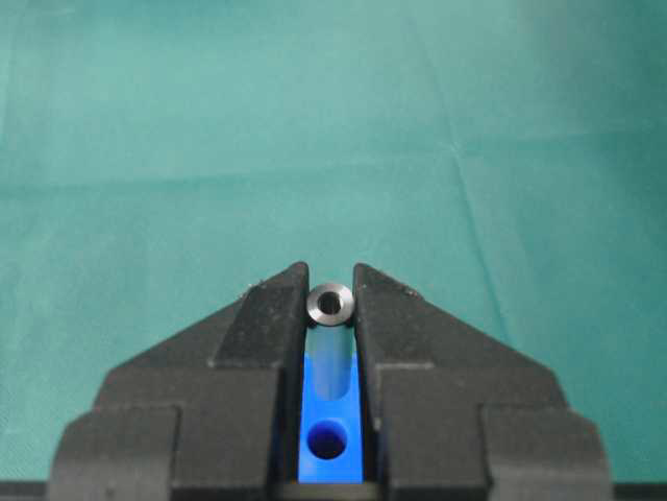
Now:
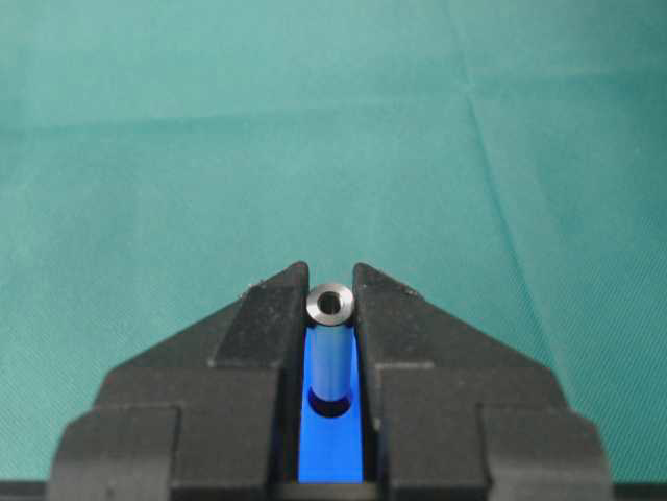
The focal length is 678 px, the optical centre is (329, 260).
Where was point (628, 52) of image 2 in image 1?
[601, 114]
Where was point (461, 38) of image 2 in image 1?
[447, 101]
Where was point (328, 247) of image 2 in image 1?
hidden
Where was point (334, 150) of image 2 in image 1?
[329, 207]
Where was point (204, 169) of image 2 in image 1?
[210, 225]
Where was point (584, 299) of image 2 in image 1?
[560, 345]
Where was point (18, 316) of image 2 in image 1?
[38, 364]
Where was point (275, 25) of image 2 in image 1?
[276, 90]
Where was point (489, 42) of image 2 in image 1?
[473, 105]
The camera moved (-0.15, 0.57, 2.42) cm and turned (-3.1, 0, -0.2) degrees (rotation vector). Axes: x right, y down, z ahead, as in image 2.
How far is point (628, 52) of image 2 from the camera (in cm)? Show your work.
In image 1: (601, 114)
Lens distortion: small
With the camera's turn undone = (601, 114) rotated by (3.1, 0, 0.2) degrees = (605, 76)
Shift in y = 76 - 52 = 24 px
Pixels from centre = 76 - 260 = -184 px
Depth = (focal length × move down - pixels from centre × move ahead) / shift = (678 × 0.57 - (-184) × 2.42) / 24 = (386.46 - (-445.28)) / 24 = 831.74 / 24 = 34.7 cm
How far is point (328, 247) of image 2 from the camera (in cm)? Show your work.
In image 1: hidden, so can't triangulate
Estimated depth ≈ 28.3 cm
